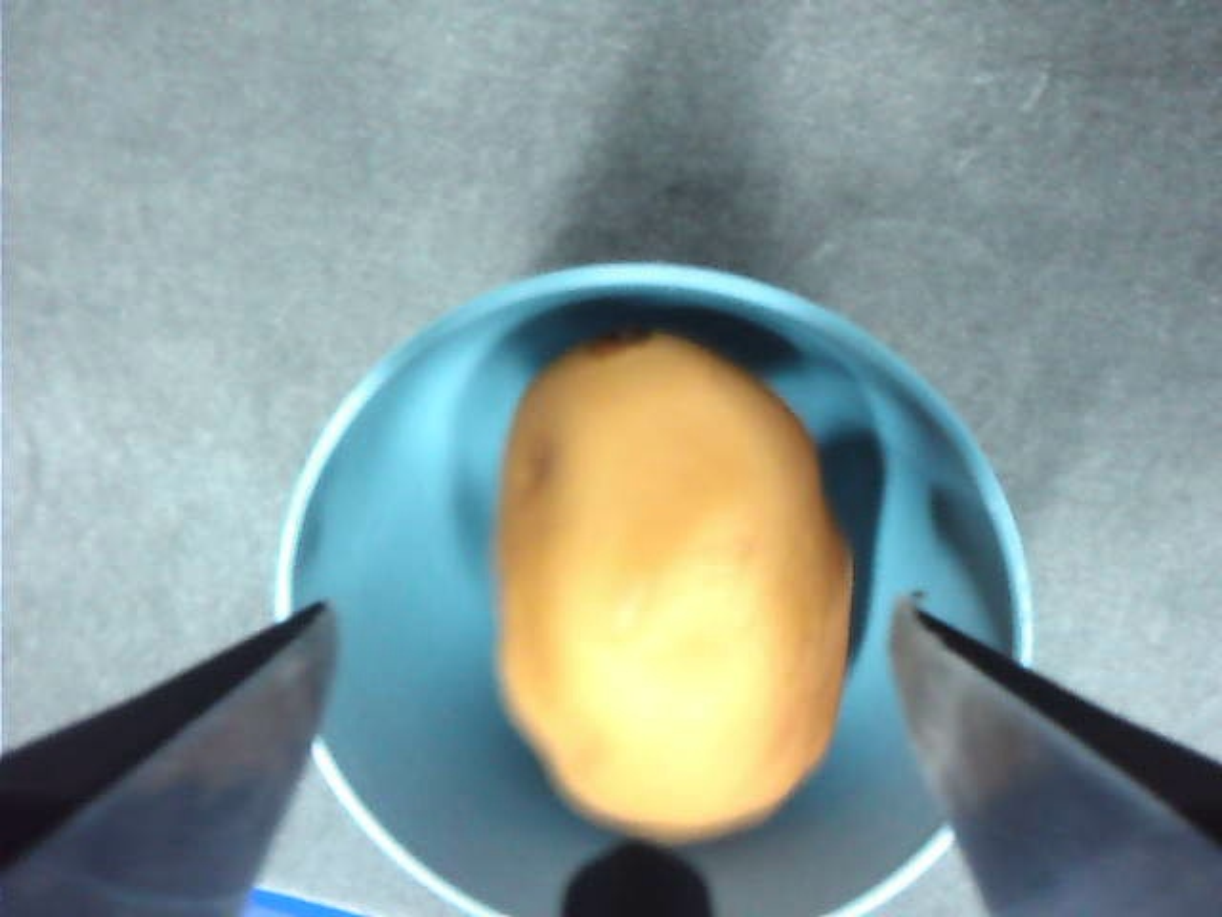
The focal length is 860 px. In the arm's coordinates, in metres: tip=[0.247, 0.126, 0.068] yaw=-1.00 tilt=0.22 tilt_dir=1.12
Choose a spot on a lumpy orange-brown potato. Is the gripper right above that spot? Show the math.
Lumpy orange-brown potato: pixel (676, 564)
Where the gripper would land: (625, 621)
Error right in the picture ≈ 0.007 m
Error up in the picture ≈ 0.010 m
Picture right, in the arm's axes = (cos(yaw), sin(yaw)) = (cos(-1.00), sin(-1.00)) = (0.540, -0.841)
Picture up, in the arm's axes = (-sin(yaw), cos(yaw)) = (0.841, 0.540)
Move = error right × picture right + error up × picture up = 0.007 × (0.540, -0.841) + 0.010 × (0.841, 0.540) = (0.012, 0.000) m
New position = tip + move = (0.247, 0.126) + (0.012, 0.000) = (0.259, 0.126) m
Length of the move = √(0.012² + 0.000²) = 0.012 m
Lined up (within 0.02 m)? 0.012 < 0.02, so yes
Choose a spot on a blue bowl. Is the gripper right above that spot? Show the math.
Blue bowl: pixel (388, 530)
Where the gripper would land: (625, 621)
Error right in the picture ≈ -0.048 m
Error up in the picture ≈ 0.006 m
Picture right, in the arm's axes = (cos(yaw), sin(yaw)) = (cos(-1.00), sin(-1.00)) = (0.540, -0.841)
Picture up, in the arm's axes = (-sin(yaw), cos(yaw)) = (0.841, 0.540)
Move = error right × picture right + error up × picture up = -0.048 × (0.540, -0.841) + 0.006 × (0.841, 0.540) = (-0.021, 0.044) m
New position = tip + move = (0.247, 0.126) + (-0.021, 0.044) = (0.226, 0.170) m
Length of the move = √((-0.021)² + 0.044²) = 0.049 m
Lined up (within 0.02 m)? 0.049 ≥ 0.02, so no
